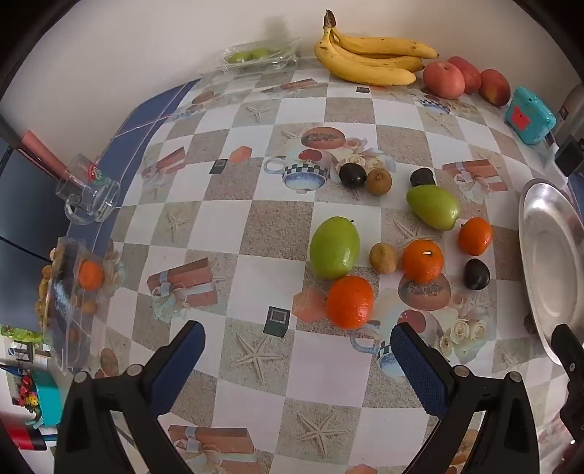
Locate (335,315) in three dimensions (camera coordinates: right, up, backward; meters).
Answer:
(0.028, -0.042, -0.153)

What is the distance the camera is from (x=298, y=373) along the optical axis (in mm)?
171

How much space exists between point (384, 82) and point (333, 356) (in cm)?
37.5

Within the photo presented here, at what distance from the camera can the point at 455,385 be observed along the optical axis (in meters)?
0.05

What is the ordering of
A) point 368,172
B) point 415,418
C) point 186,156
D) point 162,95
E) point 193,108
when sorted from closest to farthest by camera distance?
point 415,418, point 368,172, point 186,156, point 193,108, point 162,95

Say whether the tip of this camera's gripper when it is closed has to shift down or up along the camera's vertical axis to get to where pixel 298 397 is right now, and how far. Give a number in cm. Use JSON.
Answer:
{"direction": "down", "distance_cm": 8.5}

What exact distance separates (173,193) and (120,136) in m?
0.39

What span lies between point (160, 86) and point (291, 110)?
47.4cm

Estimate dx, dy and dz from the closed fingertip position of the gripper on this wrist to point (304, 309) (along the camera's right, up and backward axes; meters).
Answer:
(0.007, -0.010, -0.057)

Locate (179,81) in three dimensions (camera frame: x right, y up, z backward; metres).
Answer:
(-0.305, 0.460, -0.394)

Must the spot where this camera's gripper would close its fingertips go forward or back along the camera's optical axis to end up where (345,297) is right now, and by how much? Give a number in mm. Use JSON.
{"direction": "forward", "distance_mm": 21}

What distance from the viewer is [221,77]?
1.097ft

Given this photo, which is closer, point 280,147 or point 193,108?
point 280,147

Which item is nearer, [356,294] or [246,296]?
[356,294]

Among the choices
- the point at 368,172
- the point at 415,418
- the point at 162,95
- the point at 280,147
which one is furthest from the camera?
the point at 162,95

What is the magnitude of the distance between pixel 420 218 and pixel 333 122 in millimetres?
166

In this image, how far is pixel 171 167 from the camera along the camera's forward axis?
0.916ft

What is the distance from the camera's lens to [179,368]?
0.248ft

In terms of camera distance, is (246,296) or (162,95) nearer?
(246,296)

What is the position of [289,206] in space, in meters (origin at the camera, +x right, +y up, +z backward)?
(-0.006, 0.050, -0.221)

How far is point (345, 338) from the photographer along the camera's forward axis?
0.568ft

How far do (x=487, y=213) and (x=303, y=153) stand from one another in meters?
0.22

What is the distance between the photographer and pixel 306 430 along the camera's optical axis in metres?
0.15

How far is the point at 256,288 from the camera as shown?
20.1 cm

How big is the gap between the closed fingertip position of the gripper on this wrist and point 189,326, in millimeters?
62

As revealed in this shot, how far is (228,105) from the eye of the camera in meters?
0.30

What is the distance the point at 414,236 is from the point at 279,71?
39.3 centimetres
